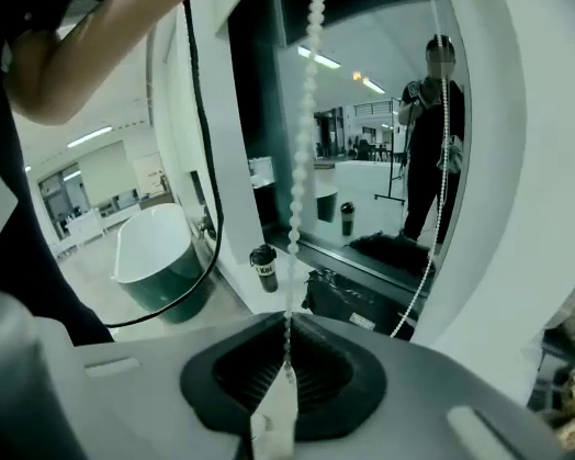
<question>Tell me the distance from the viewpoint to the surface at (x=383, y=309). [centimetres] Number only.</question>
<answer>36.6</answer>
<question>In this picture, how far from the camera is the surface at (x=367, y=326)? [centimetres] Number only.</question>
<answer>34.6</answer>
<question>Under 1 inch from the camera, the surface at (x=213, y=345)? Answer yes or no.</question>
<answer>No</answer>
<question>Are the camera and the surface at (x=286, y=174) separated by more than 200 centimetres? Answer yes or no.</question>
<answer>No</answer>
